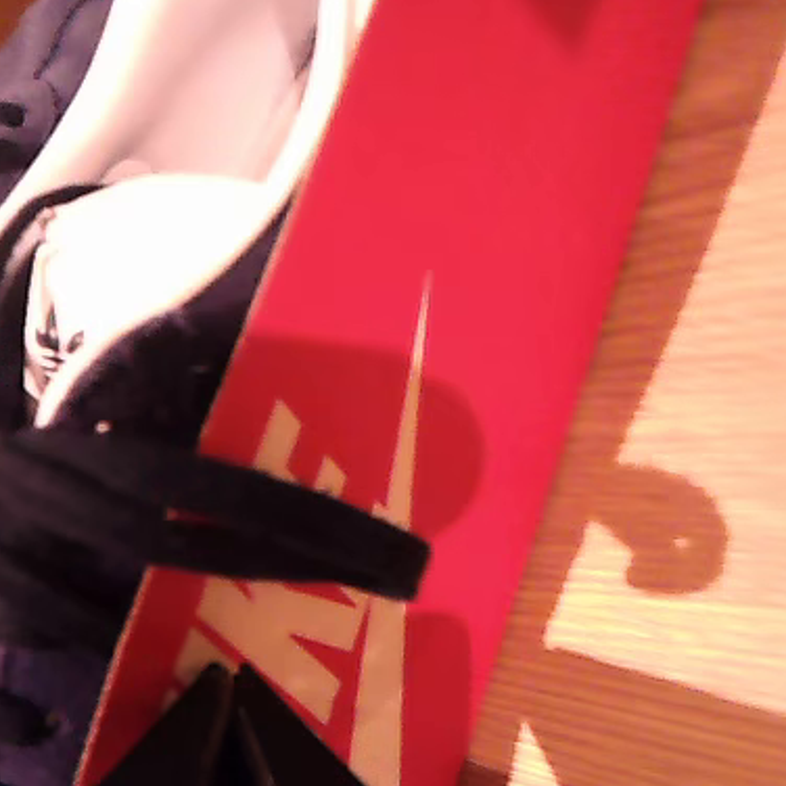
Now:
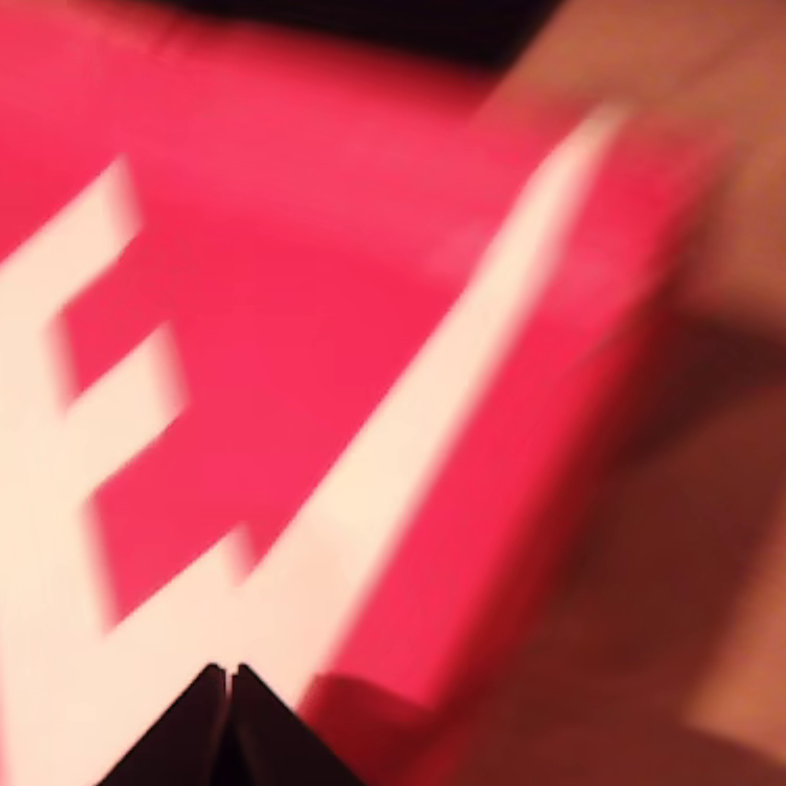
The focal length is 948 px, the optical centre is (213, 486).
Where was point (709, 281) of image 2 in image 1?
out of view
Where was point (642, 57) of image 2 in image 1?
out of view
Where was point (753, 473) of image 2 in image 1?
out of view
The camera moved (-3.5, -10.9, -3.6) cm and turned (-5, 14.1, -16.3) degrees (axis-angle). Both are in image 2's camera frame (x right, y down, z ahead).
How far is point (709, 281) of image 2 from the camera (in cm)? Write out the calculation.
Same point in image 1: out of view, so can't triangulate
Depth ≈ 26.0 cm
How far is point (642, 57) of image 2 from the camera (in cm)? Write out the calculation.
Same point in image 1: out of view, so can't triangulate
Depth ≈ 28.9 cm
